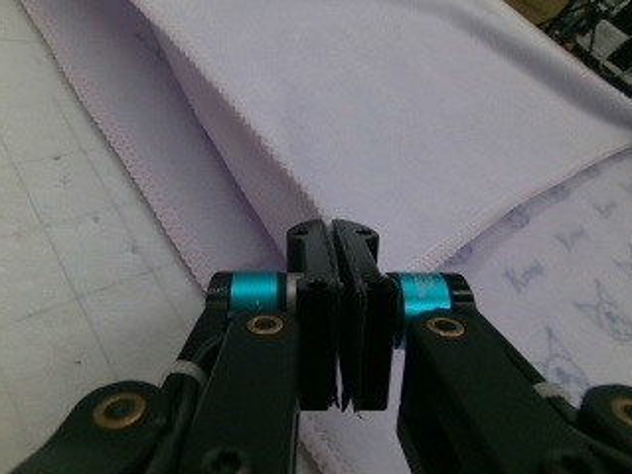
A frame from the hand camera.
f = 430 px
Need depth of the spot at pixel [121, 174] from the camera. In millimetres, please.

Around 132 millimetres.

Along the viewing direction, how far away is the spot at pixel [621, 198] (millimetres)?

Roughly 273 millimetres.

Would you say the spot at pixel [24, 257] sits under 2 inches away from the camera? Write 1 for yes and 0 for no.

0

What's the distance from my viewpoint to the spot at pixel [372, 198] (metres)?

That's 0.174 metres.

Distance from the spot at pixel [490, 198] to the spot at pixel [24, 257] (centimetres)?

Best guess: 18.9 centimetres.

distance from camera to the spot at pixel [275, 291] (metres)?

That's 0.082 metres.

